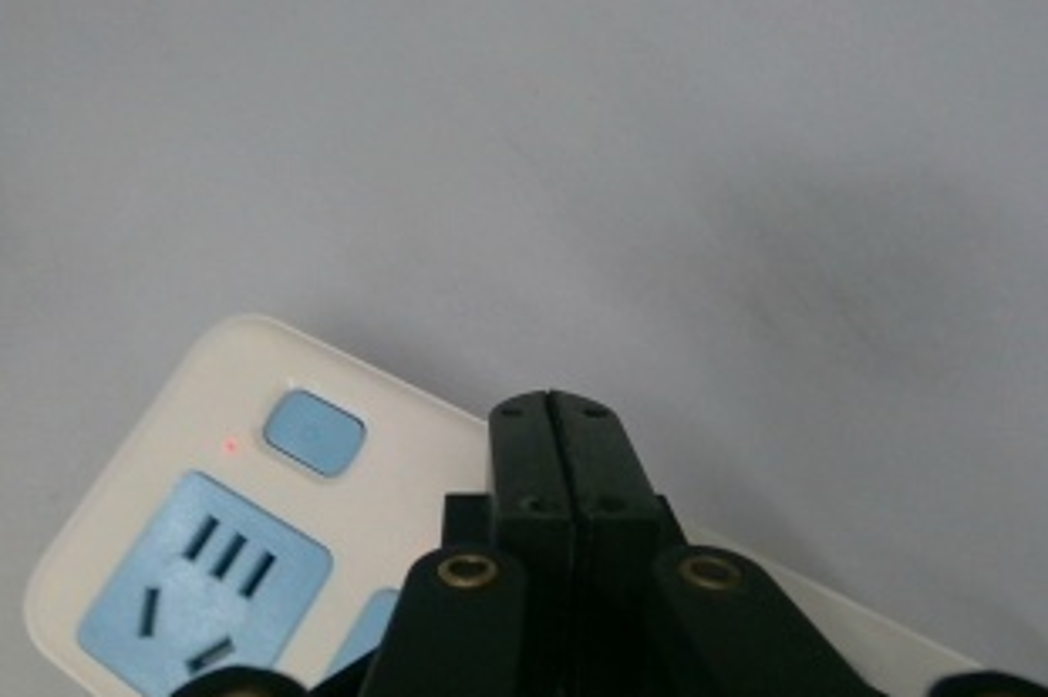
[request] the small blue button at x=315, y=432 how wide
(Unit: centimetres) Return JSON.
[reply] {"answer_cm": 1.0}
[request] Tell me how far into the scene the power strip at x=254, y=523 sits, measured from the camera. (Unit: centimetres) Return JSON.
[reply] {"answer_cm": 12.1}
